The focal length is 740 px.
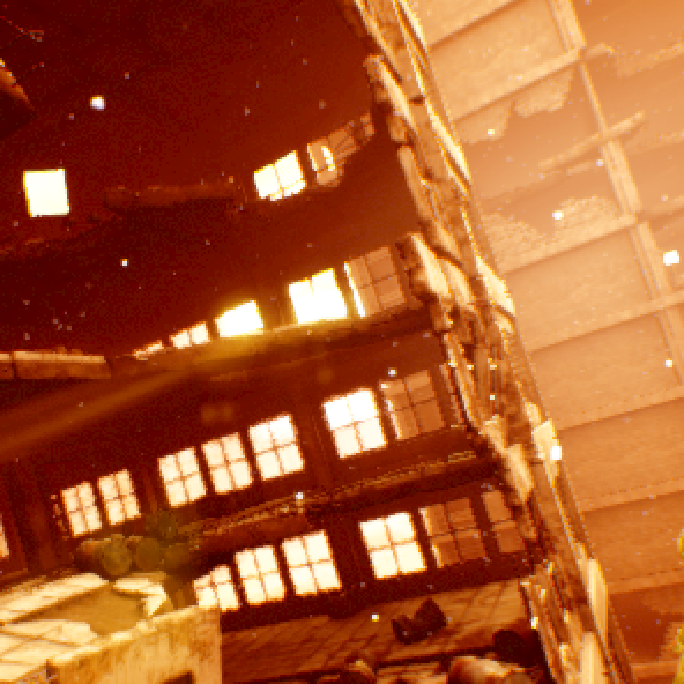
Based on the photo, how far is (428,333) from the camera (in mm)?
17332

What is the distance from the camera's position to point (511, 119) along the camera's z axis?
33059 millimetres

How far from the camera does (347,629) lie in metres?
15.4

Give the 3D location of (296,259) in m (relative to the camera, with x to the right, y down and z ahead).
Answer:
(-1.22, -1.88, 18.37)

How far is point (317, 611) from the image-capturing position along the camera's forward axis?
17.8 m

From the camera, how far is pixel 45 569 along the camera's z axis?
1440cm

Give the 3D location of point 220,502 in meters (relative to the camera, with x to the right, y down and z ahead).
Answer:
(-2.79, 3.69, 16.32)

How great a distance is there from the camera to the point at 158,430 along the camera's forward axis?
63.3ft

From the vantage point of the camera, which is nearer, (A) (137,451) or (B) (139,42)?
(B) (139,42)

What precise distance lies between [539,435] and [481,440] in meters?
5.10

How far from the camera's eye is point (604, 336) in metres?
29.3

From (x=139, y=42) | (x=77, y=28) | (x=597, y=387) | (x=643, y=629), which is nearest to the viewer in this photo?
(x=77, y=28)

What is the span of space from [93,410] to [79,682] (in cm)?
902

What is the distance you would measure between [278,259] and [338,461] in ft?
16.8

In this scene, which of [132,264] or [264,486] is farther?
[264,486]

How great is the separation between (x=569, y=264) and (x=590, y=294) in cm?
134

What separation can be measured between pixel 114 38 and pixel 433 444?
10557mm

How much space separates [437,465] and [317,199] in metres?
6.41

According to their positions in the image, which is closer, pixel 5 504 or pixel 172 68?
pixel 172 68

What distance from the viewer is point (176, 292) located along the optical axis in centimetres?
1839

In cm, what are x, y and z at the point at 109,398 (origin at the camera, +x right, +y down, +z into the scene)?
(-411, 101, 1249)

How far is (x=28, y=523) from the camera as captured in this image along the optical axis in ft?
47.6

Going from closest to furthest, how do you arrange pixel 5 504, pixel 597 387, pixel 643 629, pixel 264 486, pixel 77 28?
pixel 77 28 → pixel 264 486 → pixel 5 504 → pixel 597 387 → pixel 643 629
